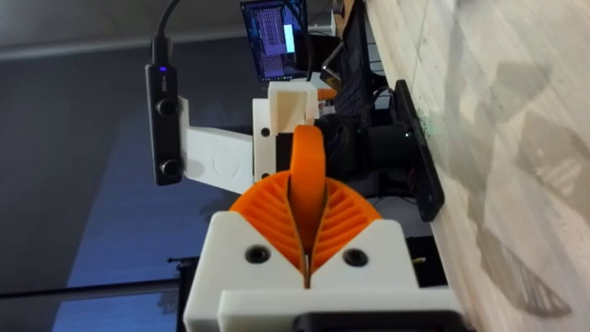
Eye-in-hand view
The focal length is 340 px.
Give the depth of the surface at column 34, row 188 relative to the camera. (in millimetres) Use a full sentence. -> From the lens, the surface at column 34, row 188 is about 2148 millimetres away.
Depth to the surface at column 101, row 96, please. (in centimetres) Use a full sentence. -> The z-distance from the camera to the surface at column 101, row 96 is 234.4 centimetres.
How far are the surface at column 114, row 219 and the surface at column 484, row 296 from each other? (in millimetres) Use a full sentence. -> The surface at column 114, row 219 and the surface at column 484, row 296 sit about 2185 millimetres from each other.
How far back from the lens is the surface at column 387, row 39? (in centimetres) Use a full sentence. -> The surface at column 387, row 39 has a depth from the camera of 55.9 centimetres.
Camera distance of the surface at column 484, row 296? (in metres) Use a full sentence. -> The range from the camera to the surface at column 484, row 296 is 0.313 metres.
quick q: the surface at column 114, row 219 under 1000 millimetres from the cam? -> no
